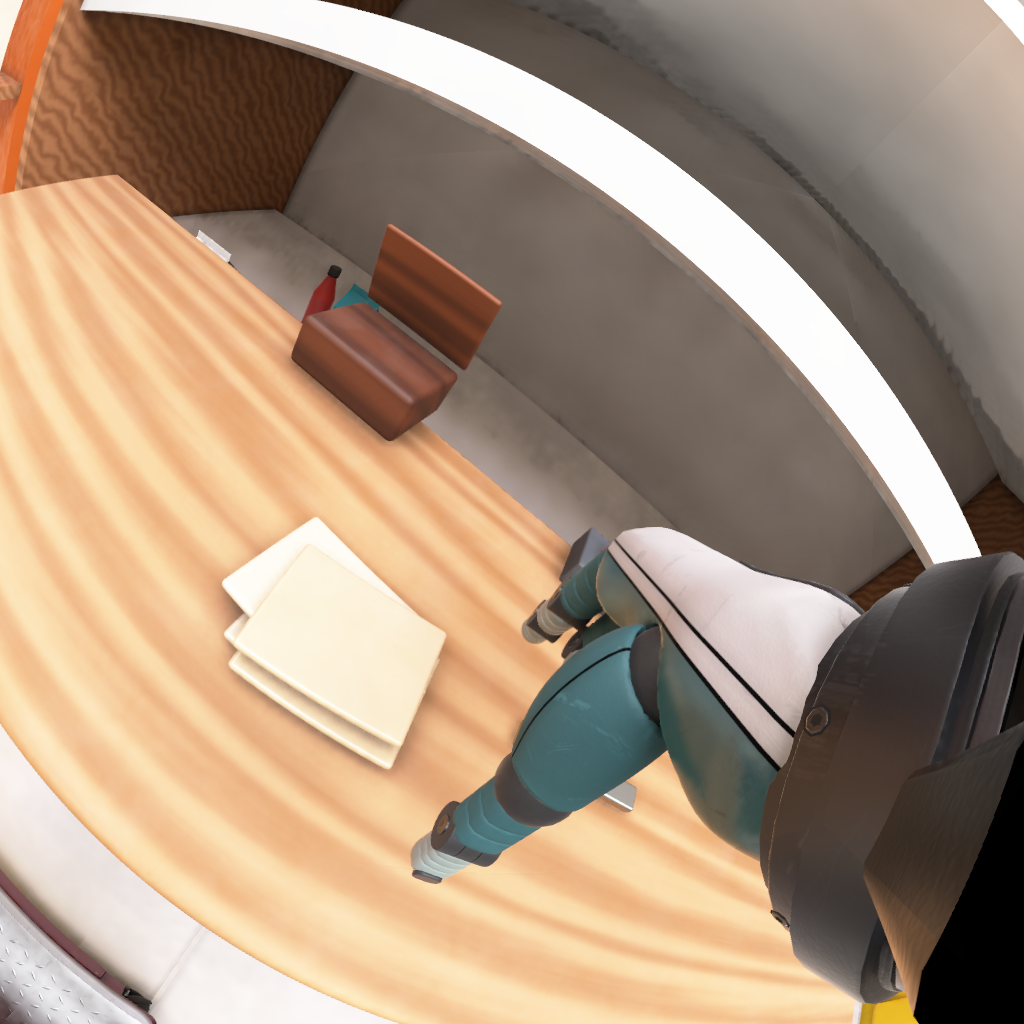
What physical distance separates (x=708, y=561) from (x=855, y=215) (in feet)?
3.856

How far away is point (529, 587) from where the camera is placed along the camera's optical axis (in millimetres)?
371

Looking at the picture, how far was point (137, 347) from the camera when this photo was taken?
268 mm

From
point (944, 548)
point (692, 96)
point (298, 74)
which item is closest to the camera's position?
point (944, 548)

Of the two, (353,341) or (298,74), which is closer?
(353,341)

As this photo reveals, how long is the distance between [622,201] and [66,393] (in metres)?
0.421

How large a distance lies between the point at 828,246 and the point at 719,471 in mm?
770

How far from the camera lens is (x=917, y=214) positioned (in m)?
0.455

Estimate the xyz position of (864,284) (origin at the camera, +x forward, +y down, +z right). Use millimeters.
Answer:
(898, -629, 975)

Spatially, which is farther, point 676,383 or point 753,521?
point 753,521

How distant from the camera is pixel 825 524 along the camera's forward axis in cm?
128.2

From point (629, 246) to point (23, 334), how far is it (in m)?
1.293

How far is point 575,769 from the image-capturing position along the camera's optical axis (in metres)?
0.084

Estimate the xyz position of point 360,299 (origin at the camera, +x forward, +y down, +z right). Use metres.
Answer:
(0.814, -0.423, -0.301)

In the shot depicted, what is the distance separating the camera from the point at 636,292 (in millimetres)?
1159

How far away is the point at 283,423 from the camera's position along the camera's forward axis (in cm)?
32.1

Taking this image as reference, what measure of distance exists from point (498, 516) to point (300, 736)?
25.2cm

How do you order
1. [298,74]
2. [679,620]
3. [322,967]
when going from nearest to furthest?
[679,620] < [322,967] < [298,74]

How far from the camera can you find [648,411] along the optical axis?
132.5 centimetres

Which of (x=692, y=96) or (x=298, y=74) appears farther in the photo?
(x=298, y=74)

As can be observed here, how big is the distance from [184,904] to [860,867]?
24.1cm

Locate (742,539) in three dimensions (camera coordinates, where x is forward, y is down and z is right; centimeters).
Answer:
(142.0, 9.3, 77.9)

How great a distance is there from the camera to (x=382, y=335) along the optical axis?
385 mm
